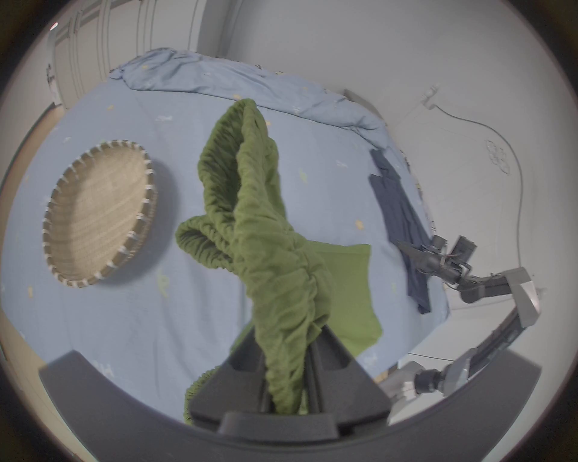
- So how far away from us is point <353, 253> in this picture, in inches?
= 14.9
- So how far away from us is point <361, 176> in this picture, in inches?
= 21.9
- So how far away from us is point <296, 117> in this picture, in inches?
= 21.4
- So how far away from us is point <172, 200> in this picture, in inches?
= 10.5
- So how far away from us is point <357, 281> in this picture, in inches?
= 13.7
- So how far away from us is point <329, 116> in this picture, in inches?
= 23.3
